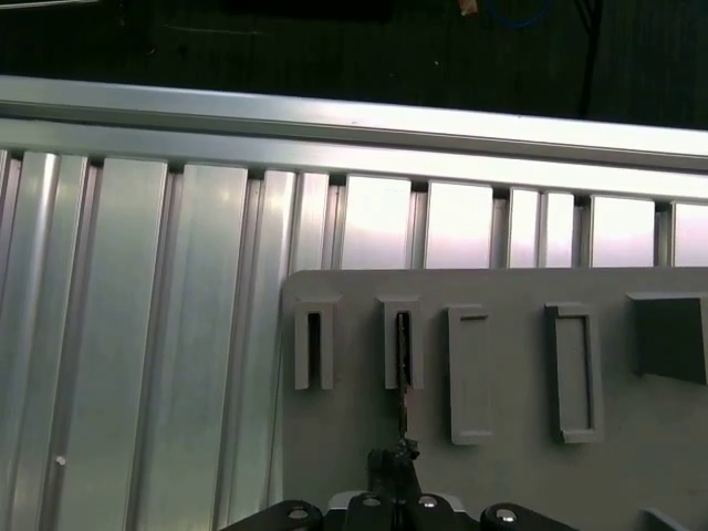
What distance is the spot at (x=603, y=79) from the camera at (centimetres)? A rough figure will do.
Roughly 104 centimetres.
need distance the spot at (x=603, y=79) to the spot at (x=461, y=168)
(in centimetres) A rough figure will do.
Roughly 108 centimetres.
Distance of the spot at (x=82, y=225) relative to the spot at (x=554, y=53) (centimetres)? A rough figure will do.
Roughly 115 centimetres.
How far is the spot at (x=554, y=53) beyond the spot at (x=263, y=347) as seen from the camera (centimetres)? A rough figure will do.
Roughly 84 centimetres.
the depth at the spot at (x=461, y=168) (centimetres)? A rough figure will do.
Roughly 21 centimetres.
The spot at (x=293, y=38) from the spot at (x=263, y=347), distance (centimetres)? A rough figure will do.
Roughly 102 centimetres.
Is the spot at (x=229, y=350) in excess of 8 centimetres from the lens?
Yes.
